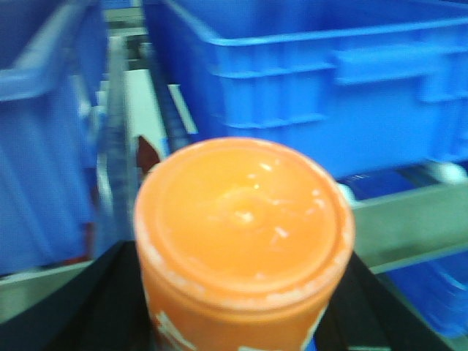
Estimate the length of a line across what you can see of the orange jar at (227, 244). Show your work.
Real span ≈ 4.9 cm
Edges: (137, 244), (353, 244)
Span in the image = 353 - 137 = 216 px
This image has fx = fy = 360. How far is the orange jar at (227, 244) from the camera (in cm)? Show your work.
Depth = focal length · real span / span in the image = 360 · 4.9 / 216 = 8.2 cm
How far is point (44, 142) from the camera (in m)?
0.26
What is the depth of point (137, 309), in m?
0.10
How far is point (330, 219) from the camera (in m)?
0.08
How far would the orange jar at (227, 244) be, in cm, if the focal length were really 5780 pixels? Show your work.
Depth = focal length · real span / span in the image = 5780 · 4.9 / 216 = 131.1 cm
